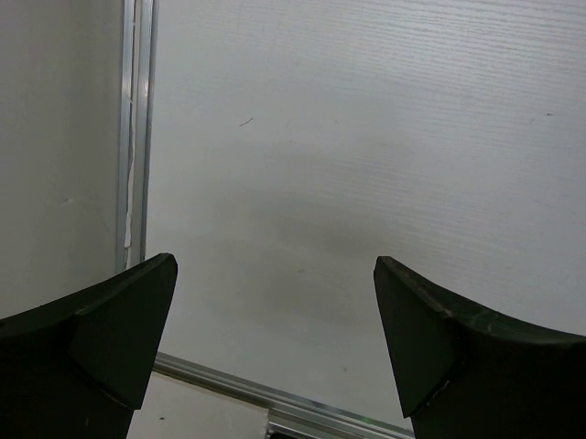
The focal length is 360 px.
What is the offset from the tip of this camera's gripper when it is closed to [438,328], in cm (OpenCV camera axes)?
(4.2, 0.9, -6.2)

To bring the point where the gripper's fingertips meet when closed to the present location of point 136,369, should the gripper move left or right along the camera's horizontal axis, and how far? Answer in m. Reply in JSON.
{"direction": "left", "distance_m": 0.042}

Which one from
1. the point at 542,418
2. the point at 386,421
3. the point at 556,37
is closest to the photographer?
the point at 542,418

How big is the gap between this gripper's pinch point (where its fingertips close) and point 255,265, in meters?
0.183

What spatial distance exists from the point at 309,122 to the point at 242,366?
24.7 centimetres

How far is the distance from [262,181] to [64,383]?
0.241 meters

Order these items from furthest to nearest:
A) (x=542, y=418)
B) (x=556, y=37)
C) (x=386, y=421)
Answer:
(x=386, y=421), (x=556, y=37), (x=542, y=418)

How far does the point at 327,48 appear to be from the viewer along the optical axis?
0.874 feet

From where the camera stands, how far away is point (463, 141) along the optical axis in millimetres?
261

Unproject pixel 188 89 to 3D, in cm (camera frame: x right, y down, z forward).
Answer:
(-8.2, -11.3, 30.1)

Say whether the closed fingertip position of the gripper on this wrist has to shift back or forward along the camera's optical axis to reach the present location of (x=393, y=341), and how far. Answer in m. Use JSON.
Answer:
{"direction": "back", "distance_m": 0.026}

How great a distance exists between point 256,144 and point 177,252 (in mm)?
133

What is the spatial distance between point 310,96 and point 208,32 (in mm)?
98

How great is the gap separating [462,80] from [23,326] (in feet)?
0.918

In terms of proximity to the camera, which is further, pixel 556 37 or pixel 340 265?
pixel 340 265

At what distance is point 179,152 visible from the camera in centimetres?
31.8

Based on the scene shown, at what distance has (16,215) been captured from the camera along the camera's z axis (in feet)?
0.943

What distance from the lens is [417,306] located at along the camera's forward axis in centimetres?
10.0

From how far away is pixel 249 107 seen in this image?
292mm

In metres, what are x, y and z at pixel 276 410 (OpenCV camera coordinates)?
(-0.009, 0.193, 0.368)

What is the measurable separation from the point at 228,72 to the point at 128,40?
101 millimetres

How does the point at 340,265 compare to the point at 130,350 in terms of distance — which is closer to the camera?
the point at 130,350

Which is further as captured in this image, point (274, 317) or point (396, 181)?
point (274, 317)

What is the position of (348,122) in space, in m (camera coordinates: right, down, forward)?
(0.048, -0.078, 0.277)

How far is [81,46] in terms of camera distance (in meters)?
0.305

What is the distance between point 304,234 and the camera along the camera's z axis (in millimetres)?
310

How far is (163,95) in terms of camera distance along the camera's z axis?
1.009ft
